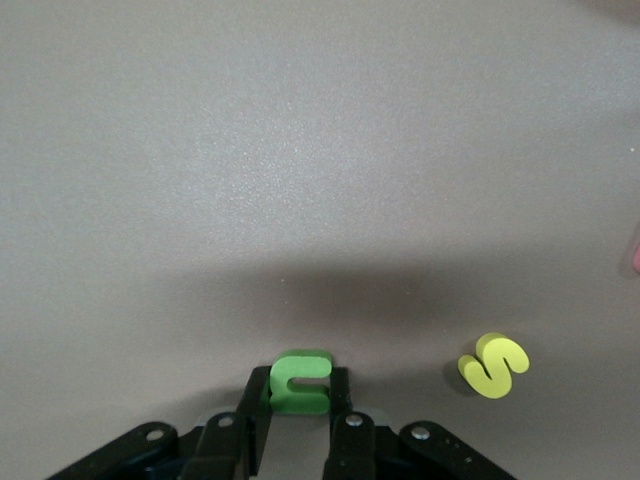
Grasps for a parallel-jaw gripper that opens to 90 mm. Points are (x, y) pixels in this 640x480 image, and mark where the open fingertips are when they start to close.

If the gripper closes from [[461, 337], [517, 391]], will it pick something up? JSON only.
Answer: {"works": true}

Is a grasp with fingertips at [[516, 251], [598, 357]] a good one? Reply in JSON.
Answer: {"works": false, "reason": "misses"}

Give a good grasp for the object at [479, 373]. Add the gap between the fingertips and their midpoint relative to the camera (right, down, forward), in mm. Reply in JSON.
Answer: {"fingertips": [[454, 327], [526, 399]], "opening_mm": 42, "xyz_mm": [67, 48, 154]}

